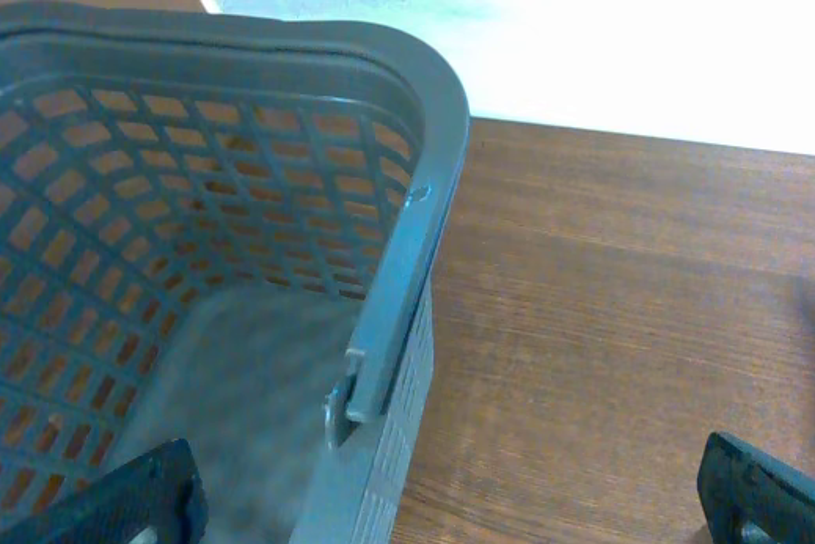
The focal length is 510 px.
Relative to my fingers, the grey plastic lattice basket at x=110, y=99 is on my left.
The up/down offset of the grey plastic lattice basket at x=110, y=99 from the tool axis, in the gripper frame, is 0.039 m up.
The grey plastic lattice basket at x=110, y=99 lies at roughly 0.299 m from the camera.
